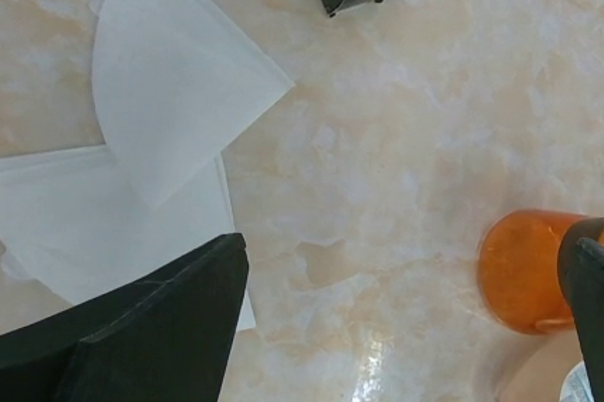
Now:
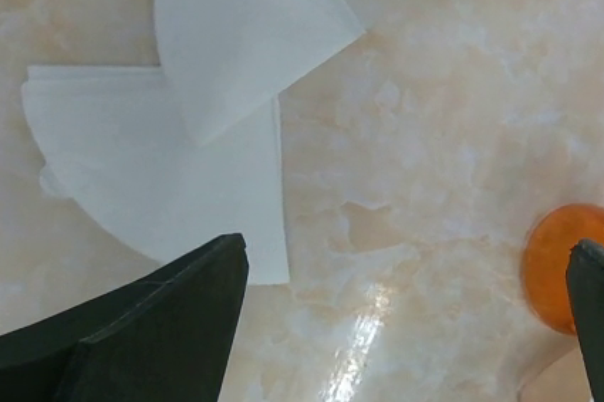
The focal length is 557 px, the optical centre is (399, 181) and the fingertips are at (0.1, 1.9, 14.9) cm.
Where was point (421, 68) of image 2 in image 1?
[351, 109]
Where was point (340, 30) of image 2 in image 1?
[271, 86]
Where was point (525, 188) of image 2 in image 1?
[468, 203]
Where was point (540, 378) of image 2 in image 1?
[514, 381]
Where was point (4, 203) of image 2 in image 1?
out of view
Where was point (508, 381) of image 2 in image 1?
[484, 389]
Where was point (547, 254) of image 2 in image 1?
[501, 263]
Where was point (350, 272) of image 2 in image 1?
[314, 307]
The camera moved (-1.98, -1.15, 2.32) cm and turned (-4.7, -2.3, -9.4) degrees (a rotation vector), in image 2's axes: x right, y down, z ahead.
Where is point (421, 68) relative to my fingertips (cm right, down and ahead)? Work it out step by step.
In image 1: (351, 109)
Lens distortion: small
Corrected for the turn = (351, 109) rotated by (4.7, 2.3, 9.4) degrees = (389, 57)
Shift in x = 389 - 421 = -32 px
Pixels from centre = 389 - 399 = -10 px
Depth = (focal length × move right - pixels from centre × move ahead) / shift = (557 × (-1.98) - (-10) × 2.32) / (-32) = (-1102.86 - (-23.2)) / (-32) = -1079.66 / (-32) = 33.7 cm
Right of the camera = (x - centre x) × depth / focal length = (421 - 399) × 33.7 / 557 = 1.3 cm
Down from the camera = (y - centre y) × depth / focal length = (68 - 181) × 33.7 / 557 = -6.8 cm
From the fingertips = (right, down, depth) - fingertips = (1.3, -6.8, 33.7) - (0.1, 1.9, 14.9) = (1.2, -8.7, 18.8) cm
Between the fingers? no
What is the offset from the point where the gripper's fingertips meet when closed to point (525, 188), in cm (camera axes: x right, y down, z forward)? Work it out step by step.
In image 1: (468, 203)
Lens distortion: small
Corrected for the turn = (468, 203) rotated by (4.7, 2.3, 9.4) degrees = (490, 170)
Shift in x = 490 - 525 = -35 px
Pixels from centre = 490 - 399 = 91 px
Depth = (focal length × move right - pixels from centre × move ahead) / shift = (557 × (-1.98) - 91 × 2.32) / (-35) = (-1102.86 - 211.12) / (-35) = -1313.98 / (-35) = 37.5 cm
Right of the camera = (x - centre x) × depth / focal length = (525 - 399) × 37.5 / 557 = 8.5 cm
Down from the camera = (y - centre y) × depth / focal length = (188 - 181) × 37.5 / 557 = 0.5 cm
From the fingertips = (right, down, depth) - fingertips = (8.5, 0.5, 37.5) - (0.1, 1.9, 14.9) = (8.4, -1.4, 22.6) cm
Between the fingers? no
